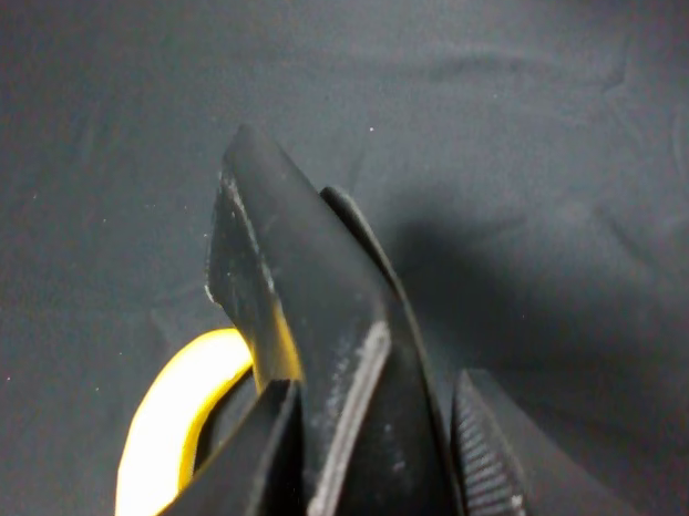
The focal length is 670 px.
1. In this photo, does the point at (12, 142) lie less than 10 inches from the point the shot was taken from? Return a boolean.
False
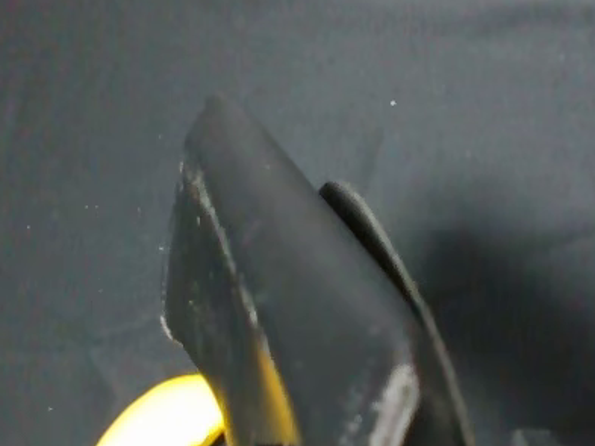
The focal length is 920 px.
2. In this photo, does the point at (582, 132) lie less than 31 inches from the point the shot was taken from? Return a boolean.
True
